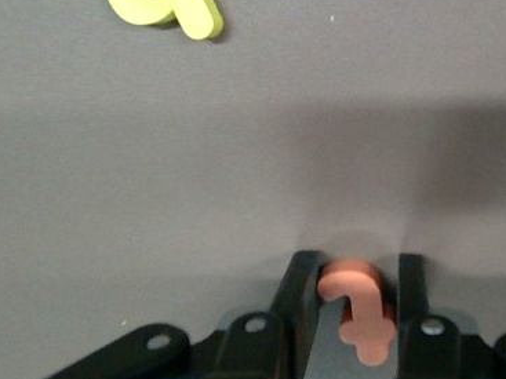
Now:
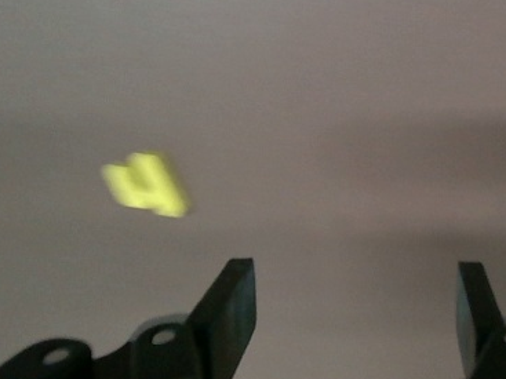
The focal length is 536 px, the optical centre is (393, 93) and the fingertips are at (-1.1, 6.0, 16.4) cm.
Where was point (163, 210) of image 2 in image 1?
[194, 28]
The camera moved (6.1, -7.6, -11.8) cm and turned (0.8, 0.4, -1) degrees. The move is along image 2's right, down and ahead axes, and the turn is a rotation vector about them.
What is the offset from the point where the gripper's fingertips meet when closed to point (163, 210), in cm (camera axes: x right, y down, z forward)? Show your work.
Same point in image 1: (194, 28)
Lens distortion: small
Corrected for the turn = (194, 28) rotated by (-0.8, -0.4, 1) degrees = (191, 32)
Disparity in y = 32 - 210 = -178 px
Pixels from centre = 32 - 93 = -61 px
Depth = (focal length * move down - pixels from centre * move ahead) / disparity = (536 * (-7.6) - (-61) * (-11.8)) / (-178) = (-4073.6 - 719.8) / (-178) = -4793.4 / (-178) = 26.9 cm
Right of the camera: about -11.7 cm
Down from the camera: about 5.9 cm
Offset = (right, down, depth) - fingertips = (-11.7, 5.9, 26.9) - (-1.1, 6.0, 16.4) = (-10.6, -0.1, 10.5) cm
Is that point where the fingertips would close? no
